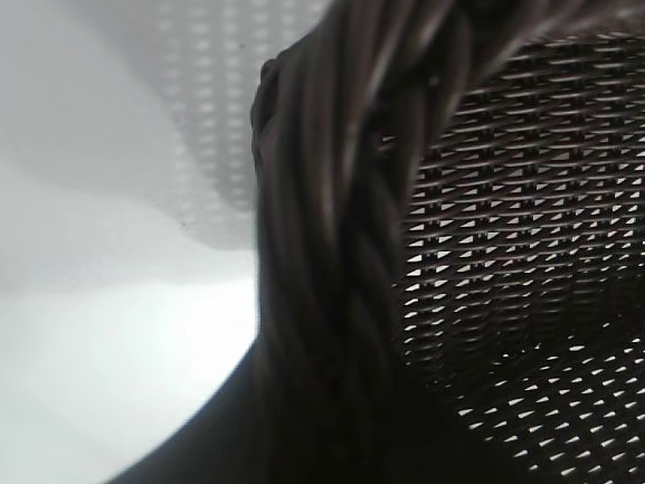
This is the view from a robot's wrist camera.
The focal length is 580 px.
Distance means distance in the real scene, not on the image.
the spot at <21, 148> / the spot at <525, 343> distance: 19.0 cm
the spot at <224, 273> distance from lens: 24.2 cm
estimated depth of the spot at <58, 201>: 20.3 cm
